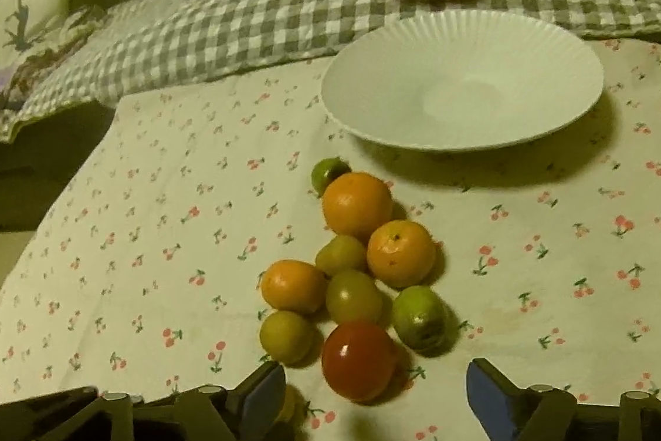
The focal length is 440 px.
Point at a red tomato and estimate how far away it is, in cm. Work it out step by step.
Pixel: (359, 354)
Edge pixels: (341, 395), (376, 325)
Apparent size = √((376 − 341)² + (395 − 325)²) = 78 px
Actual size ≈ 3.5 cm
Depth = focal length × actual size ÷ apparent size = 440 × 3.5 ÷ 78 = 19.7 cm
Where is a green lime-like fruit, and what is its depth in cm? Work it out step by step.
Pixel: (329, 168)
Edge pixels: (312, 185), (342, 160)
Apparent size = √((342 − 312)² + (185 − 160)²) = 39 px
Actual size ≈ 2.5 cm
Depth = focal length × actual size ÷ apparent size = 440 × 2.5 ÷ 39 = 28.2 cm
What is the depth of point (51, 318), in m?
0.286
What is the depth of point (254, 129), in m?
0.366
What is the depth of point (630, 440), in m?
0.066
